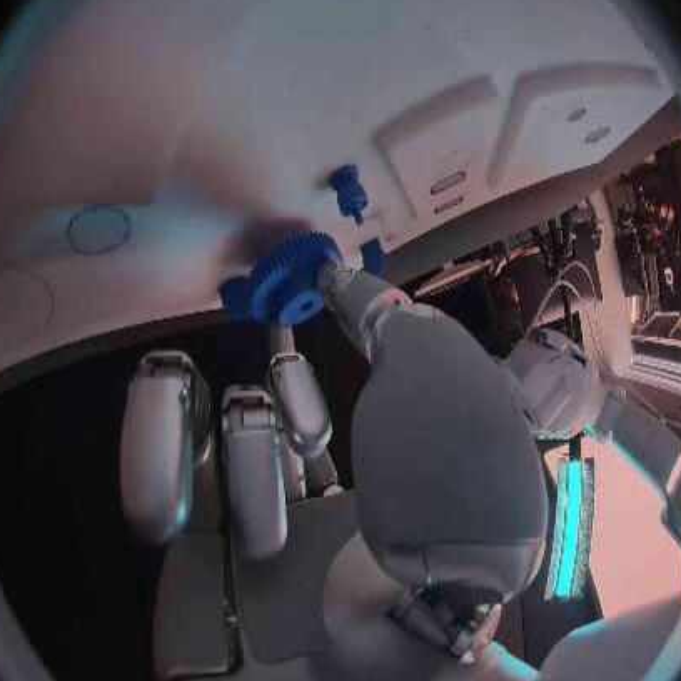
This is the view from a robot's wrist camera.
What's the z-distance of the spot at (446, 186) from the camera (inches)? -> Somewhere near 5.0 in.
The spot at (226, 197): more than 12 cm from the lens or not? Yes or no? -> no
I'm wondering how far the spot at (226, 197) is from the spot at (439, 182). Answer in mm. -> About 119 mm apart.
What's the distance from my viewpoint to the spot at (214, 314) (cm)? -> The depth is 18.2 cm.
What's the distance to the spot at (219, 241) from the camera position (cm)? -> The spot at (219, 241) sits about 10.3 cm away.
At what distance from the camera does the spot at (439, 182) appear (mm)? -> 120 mm or so.
